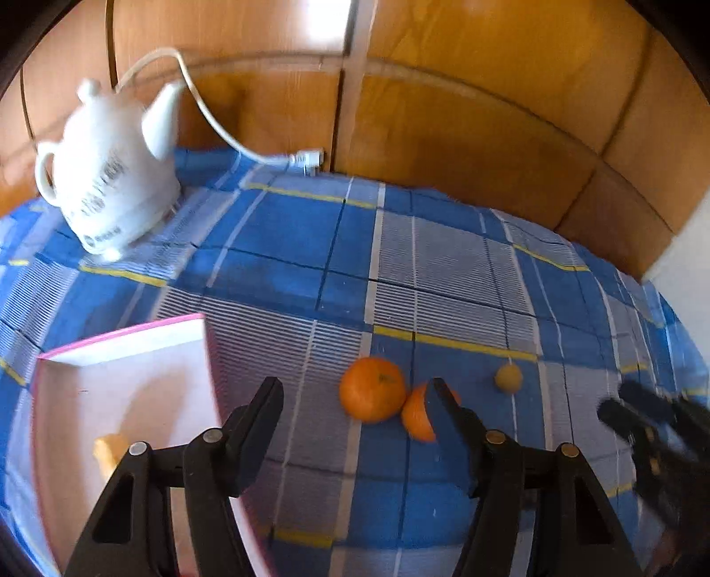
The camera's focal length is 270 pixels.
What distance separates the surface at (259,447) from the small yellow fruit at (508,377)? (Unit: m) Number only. 0.191
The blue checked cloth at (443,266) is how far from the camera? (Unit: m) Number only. 0.262
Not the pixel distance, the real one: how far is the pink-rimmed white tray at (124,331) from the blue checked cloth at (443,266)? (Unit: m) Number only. 0.287
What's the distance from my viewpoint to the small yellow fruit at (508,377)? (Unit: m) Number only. 0.188
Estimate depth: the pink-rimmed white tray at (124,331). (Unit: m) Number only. 0.144
